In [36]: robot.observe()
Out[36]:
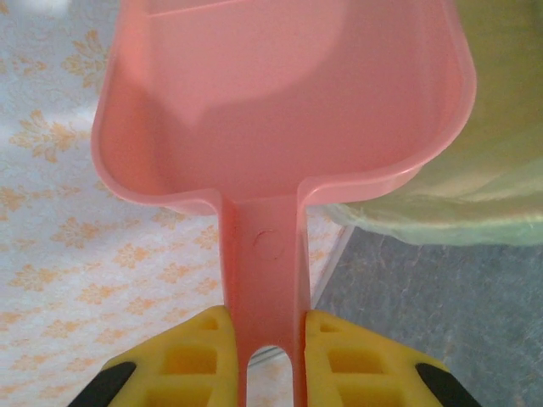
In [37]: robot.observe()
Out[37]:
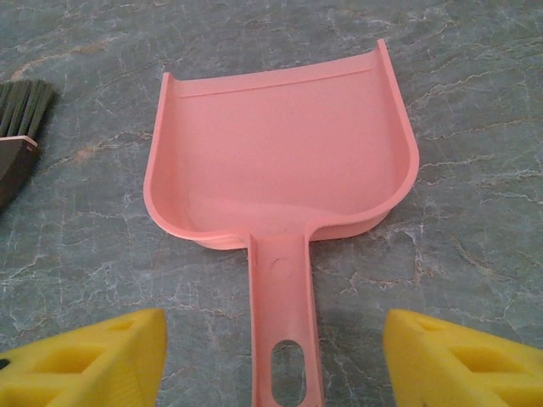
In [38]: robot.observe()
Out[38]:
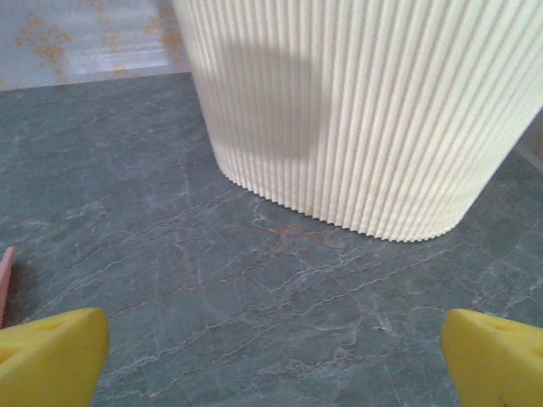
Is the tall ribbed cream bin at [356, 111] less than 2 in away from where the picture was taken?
no

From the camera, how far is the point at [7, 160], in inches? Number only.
10.9

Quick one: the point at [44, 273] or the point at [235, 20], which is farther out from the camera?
point at [44, 273]

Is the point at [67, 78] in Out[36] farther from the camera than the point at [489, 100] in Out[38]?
yes

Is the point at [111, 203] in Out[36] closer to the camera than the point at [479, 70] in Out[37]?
no

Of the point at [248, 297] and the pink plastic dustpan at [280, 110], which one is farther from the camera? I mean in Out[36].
pink plastic dustpan at [280, 110]

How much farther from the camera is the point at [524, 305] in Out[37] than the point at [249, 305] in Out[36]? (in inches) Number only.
2.2

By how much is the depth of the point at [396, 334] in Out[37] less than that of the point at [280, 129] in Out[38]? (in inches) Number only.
3.9

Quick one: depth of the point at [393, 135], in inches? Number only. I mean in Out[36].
5.2

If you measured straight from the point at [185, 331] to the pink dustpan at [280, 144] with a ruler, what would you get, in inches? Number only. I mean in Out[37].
4.6

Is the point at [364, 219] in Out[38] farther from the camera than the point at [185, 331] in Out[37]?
yes

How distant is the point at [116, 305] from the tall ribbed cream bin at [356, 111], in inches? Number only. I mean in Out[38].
6.5

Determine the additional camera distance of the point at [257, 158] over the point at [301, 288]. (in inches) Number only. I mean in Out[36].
2.0

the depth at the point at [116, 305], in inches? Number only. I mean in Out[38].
7.2

